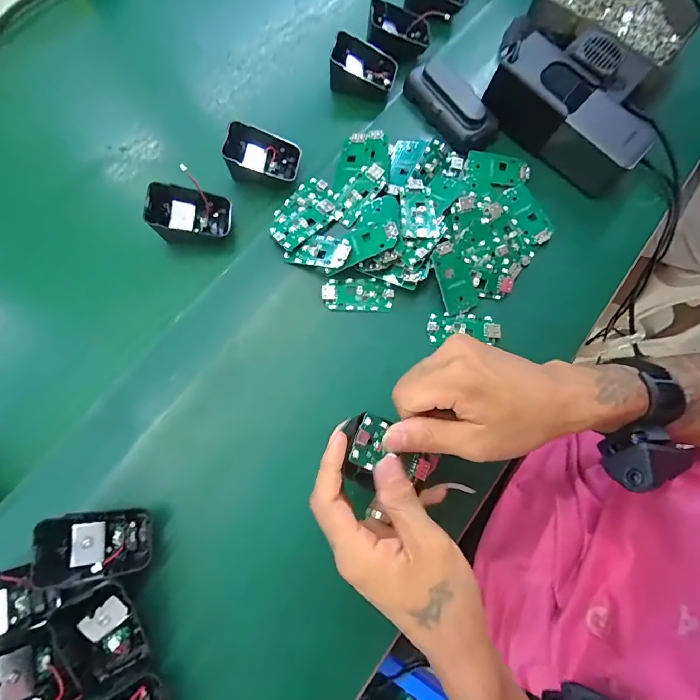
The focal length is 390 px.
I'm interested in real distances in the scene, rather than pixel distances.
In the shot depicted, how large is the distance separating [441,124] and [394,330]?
222mm

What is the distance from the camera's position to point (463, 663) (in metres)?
0.208

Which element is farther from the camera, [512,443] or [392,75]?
[392,75]

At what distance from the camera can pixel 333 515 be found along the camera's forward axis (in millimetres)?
223

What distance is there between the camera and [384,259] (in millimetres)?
343

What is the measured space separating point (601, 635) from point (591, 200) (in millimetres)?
395

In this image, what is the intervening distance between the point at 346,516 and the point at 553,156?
400 millimetres

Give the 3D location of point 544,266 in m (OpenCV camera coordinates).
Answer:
(0.188, -0.080, 0.378)

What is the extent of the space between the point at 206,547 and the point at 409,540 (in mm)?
178

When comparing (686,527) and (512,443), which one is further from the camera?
(686,527)

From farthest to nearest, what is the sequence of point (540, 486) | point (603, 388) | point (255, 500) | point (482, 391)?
point (540, 486)
point (255, 500)
point (603, 388)
point (482, 391)

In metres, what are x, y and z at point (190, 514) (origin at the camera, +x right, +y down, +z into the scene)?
(-0.129, 0.133, 0.315)

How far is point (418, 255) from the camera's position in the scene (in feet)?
1.108

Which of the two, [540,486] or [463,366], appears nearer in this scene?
[463,366]

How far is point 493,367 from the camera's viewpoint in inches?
9.56

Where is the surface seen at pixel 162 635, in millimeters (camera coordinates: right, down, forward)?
(-131, 199, 273)

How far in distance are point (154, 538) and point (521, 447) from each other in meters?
0.269

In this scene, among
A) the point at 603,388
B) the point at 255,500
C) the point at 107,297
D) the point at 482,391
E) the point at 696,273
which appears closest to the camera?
the point at 482,391

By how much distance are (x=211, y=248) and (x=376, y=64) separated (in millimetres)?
264

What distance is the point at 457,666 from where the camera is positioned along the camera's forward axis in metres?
0.209

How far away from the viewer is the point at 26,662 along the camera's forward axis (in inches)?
9.91

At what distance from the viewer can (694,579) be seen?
10.20 inches

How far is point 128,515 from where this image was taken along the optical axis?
28.9 centimetres
